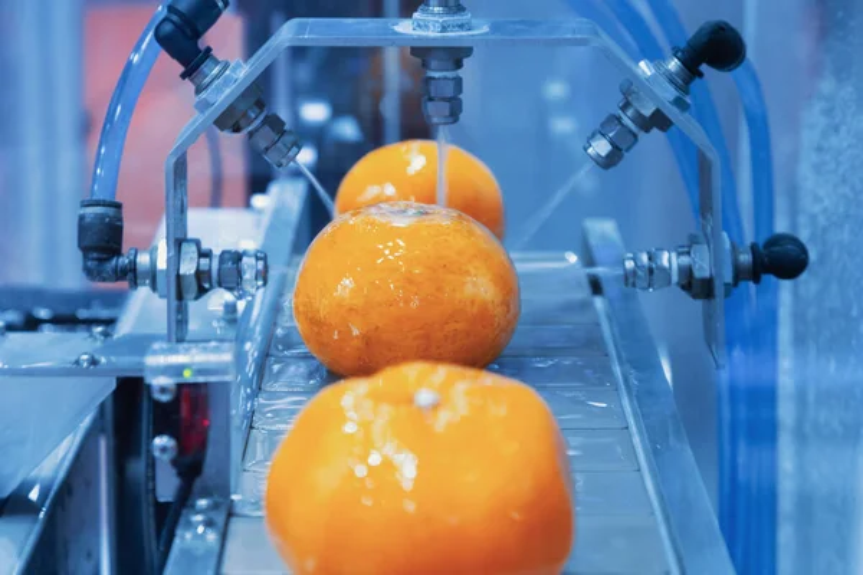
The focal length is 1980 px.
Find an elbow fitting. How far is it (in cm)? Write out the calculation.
Pixel: (102, 242)
Opposite edges: (94, 200), (112, 282)
Apparent span = √((112 - 94)² + (282 - 200)²) = 84 px
Actual span ≈ 2.8 cm
Depth = focal length × actual span / apparent span = 1980 × 2.8 / 84 = 66.0 cm
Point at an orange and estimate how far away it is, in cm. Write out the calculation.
Pixel: (406, 291)
Opposite edges: (294, 293), (515, 285)
Apparent span = √((515 - 294)² + (293 - 285)²) = 221 px
Actual span ≈ 6.9 cm
Depth = focal length × actual span / apparent span = 1980 × 6.9 / 221 = 61.8 cm
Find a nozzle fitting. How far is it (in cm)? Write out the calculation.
Pixel: (442, 82)
Opposite edges: (442, 48), (442, 124)
Apparent span = 124 - 48 = 76 px
Actual span ≈ 2.5 cm
Depth = focal length × actual span / apparent span = 1980 × 2.5 / 76 = 65.1 cm
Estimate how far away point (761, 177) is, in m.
0.794
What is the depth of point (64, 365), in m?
0.610
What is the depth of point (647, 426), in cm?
62.0
